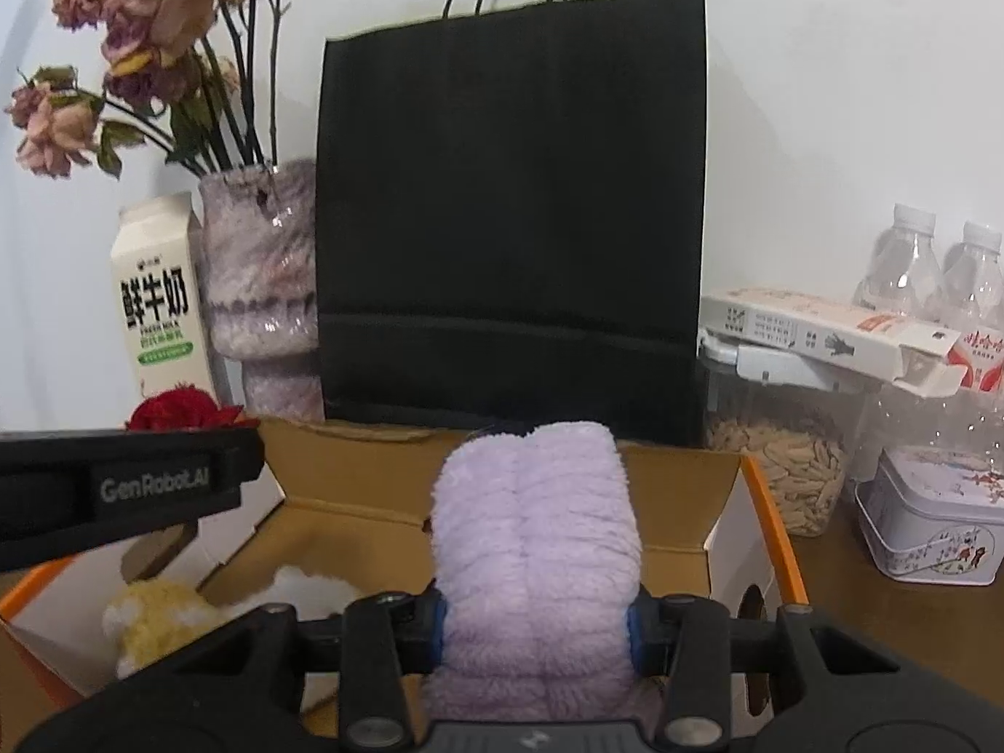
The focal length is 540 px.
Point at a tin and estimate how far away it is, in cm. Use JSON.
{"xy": [943, 524], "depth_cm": 25.3}
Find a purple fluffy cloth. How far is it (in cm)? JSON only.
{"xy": [535, 540], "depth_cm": 10.9}
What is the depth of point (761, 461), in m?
0.310
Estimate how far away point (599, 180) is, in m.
0.257
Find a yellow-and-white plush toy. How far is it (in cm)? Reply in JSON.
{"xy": [165, 611], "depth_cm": 17.9}
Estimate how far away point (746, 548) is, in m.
0.245
